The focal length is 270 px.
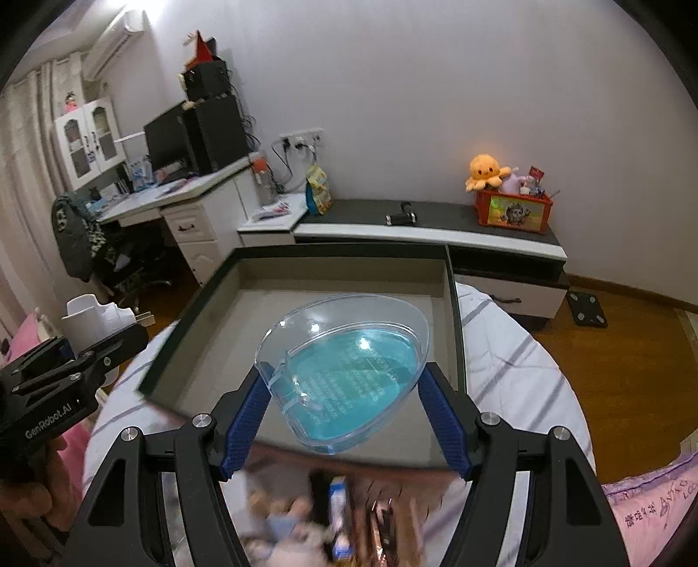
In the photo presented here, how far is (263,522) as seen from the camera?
13.3 centimetres

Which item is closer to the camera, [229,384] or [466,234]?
[229,384]

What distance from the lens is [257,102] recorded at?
42.17 inches

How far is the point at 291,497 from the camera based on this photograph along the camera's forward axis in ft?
0.543

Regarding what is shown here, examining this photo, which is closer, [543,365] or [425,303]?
[543,365]

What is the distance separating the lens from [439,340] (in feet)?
0.840

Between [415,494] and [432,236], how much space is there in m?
0.942

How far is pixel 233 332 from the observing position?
0.304 m

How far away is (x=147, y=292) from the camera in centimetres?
172.9

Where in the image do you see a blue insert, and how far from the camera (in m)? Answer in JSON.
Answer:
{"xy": [349, 375], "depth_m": 0.113}

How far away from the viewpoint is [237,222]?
3.907 ft

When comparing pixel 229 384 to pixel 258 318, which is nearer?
pixel 229 384

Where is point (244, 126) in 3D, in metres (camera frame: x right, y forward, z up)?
(-0.536, 1.173, 0.940)

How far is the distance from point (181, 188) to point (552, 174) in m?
1.744

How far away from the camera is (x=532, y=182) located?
899 mm

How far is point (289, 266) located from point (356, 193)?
1094 mm

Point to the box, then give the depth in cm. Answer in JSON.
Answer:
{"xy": [205, 322], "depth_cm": 29.2}

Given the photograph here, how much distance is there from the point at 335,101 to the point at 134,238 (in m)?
1.545

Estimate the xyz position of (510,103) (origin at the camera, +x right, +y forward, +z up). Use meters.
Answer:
(0.715, 0.755, 0.840)
